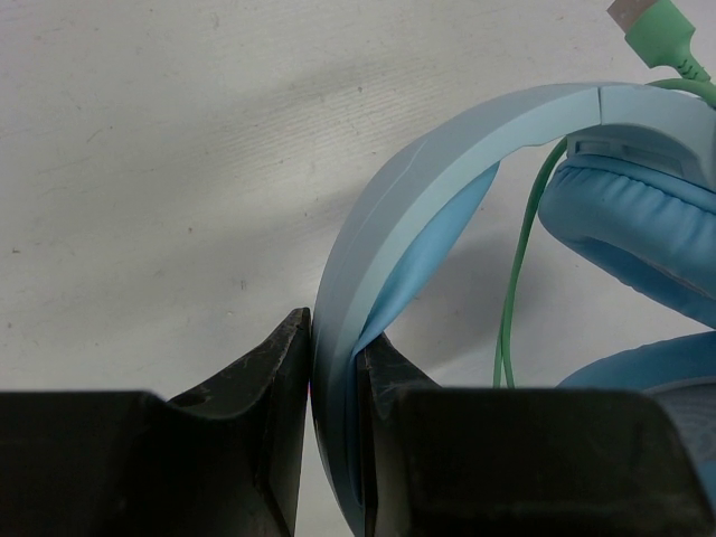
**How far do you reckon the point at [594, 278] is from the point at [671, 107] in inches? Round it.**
Best guess: 9 inches.

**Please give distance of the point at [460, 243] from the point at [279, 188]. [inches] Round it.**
It comes to 5 inches.

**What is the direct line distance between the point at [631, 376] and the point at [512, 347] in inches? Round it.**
~6 inches

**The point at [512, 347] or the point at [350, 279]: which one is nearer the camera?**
Pretty sure it's the point at [350, 279].

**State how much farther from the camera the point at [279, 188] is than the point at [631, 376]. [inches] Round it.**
Depth difference is 3 inches.

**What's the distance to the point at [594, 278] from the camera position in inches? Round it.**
About 13 inches from the camera.

